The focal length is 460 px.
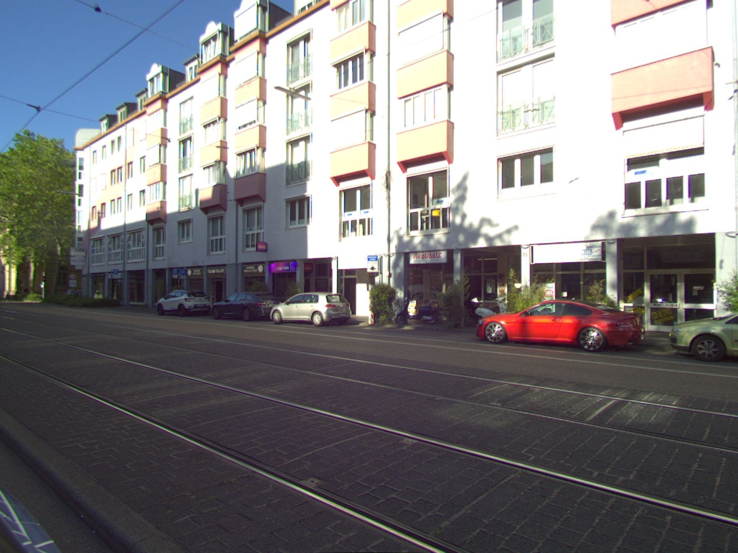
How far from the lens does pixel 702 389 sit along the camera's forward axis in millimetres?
8525

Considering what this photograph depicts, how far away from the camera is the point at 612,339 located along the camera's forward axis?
39.4ft

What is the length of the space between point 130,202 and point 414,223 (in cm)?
3020

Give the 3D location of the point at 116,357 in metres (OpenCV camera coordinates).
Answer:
(-6.90, 2.15, 12.65)

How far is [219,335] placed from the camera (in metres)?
22.2

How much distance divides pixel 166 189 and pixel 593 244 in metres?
30.9

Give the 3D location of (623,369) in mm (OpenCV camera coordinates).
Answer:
(6319, 2249, 11366)

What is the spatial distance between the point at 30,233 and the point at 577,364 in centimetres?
5758

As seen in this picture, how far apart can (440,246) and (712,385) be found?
10.8 metres

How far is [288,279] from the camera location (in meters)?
25.2

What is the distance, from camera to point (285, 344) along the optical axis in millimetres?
17828

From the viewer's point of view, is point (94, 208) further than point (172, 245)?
Yes

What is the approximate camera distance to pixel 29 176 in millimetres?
48362

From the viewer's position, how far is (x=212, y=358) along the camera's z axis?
39.7 feet

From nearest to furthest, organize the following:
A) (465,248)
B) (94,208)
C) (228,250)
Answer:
1. (465,248)
2. (228,250)
3. (94,208)

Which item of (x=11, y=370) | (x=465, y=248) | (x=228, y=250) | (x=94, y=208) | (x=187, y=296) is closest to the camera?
(x=11, y=370)

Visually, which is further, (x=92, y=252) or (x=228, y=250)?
(x=92, y=252)

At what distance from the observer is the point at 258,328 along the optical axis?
2263cm

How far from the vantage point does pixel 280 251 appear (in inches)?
1006

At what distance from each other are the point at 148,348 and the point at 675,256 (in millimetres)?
18773

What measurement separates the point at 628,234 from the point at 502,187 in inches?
193

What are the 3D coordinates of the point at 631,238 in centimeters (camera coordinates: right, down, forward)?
(806, -112, 1406)
